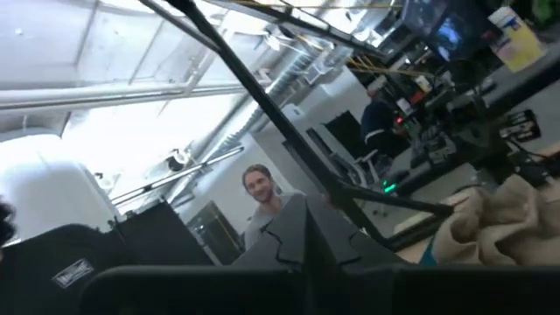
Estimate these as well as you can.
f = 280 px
1. Tell me the distance from the camera to the spot at (277,238). In inches, please. Round it. Answer in a sentence.
Measured from the camera, the spot at (277,238) is 3 in away.
2. How far away from the viewer does the spot at (431,158) sit? In inches, please. Round it. Answer in a sentence.
The estimated depth of the spot at (431,158) from the camera is 22 in.
3. Between the spot at (172,256) and the spot at (257,250), how far is it? In inches, please. Round it. Answer in a sentence.
The distance separating the spot at (257,250) and the spot at (172,256) is roughly 97 in.
4. Please report the distance between the lens and the spot at (172,256). In inches, please. Round it. Answer in a sentence.
In camera coordinates, the spot at (172,256) has a depth of 89 in.
5. I'm trying to figure out how much farther back the spot at (430,256) is than the spot at (278,245). Any idea? In inches, please. Round it. Answer in a sentence.
The camera's distance to the spot at (430,256) is greater than its distance to the spot at (278,245) by 19 in.
